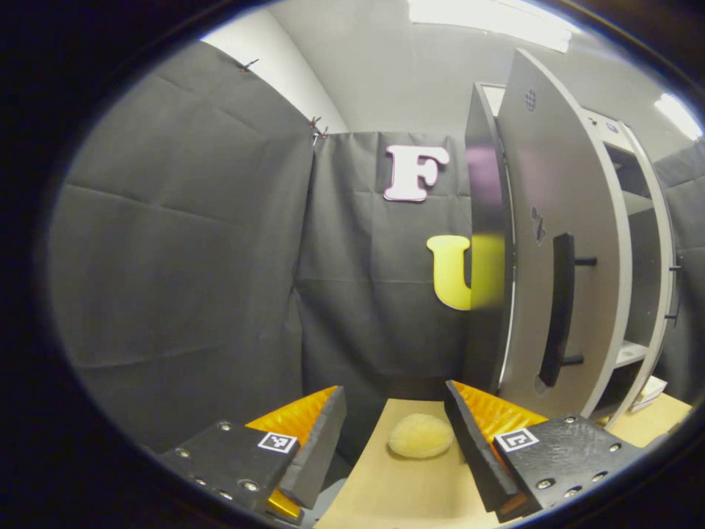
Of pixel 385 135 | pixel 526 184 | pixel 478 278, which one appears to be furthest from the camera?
pixel 385 135

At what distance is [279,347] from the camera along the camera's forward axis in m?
0.766

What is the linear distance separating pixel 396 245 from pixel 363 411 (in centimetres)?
82.3

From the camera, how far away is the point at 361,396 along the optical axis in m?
0.842

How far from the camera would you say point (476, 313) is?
54.1 cm

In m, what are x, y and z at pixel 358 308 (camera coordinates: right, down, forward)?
(0.020, 0.187, 0.857)

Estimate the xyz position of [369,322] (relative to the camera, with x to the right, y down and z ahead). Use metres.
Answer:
(0.060, 0.243, 0.847)

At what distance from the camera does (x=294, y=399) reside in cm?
76.4

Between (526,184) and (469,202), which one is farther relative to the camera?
(469,202)

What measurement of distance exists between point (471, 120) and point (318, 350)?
41.08 inches

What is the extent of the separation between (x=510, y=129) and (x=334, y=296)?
0.798 metres

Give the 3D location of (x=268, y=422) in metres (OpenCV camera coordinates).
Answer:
(-0.050, 0.092, 0.092)

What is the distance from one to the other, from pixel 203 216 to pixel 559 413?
0.803 metres

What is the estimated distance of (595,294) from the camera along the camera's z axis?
0.367 ft

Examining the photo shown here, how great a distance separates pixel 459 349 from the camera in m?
0.755

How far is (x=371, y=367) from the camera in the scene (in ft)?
2.768

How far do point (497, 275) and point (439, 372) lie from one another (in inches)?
23.97

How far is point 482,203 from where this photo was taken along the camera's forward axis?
500 mm

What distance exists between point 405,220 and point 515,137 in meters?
0.622

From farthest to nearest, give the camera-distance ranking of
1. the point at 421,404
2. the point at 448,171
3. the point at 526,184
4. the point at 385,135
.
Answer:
1. the point at 385,135
2. the point at 448,171
3. the point at 421,404
4. the point at 526,184

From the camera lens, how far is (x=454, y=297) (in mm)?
763

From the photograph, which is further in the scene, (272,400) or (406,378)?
(406,378)

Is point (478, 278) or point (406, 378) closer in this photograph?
point (478, 278)
